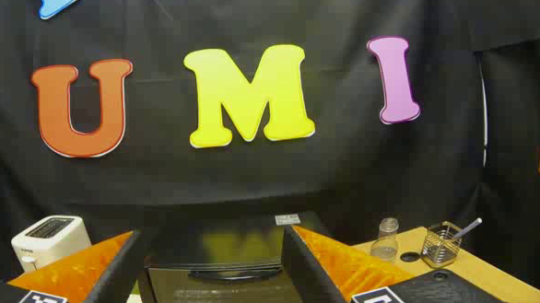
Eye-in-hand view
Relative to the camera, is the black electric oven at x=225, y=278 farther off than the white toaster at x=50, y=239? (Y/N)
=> N
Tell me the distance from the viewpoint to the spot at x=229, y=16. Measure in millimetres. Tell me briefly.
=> Looks like 705 mm.
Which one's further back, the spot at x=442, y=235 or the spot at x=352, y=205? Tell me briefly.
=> The spot at x=352, y=205 lies farther out.
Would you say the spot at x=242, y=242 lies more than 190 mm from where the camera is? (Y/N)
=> Y
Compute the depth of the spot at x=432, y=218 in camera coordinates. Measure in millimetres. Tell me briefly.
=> Its depth is about 875 mm.
